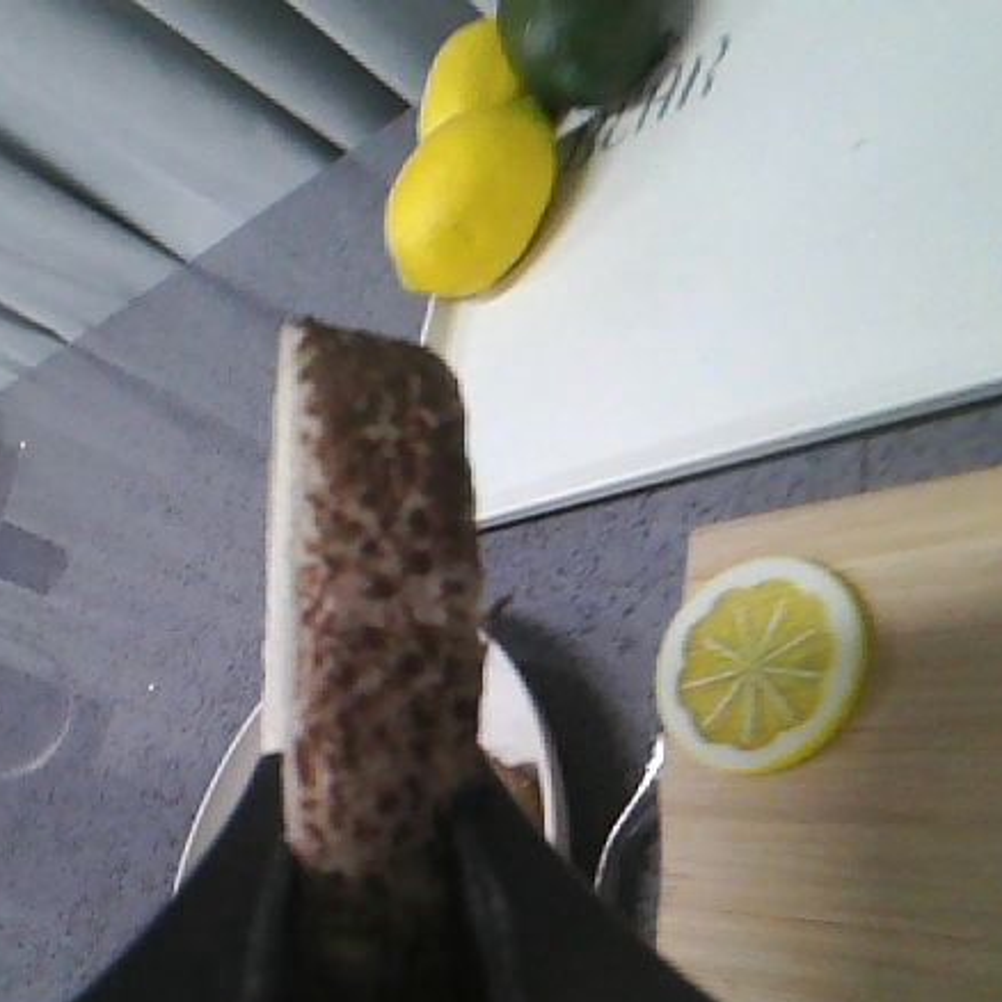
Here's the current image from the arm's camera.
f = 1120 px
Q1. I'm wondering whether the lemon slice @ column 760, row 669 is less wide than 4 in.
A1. yes

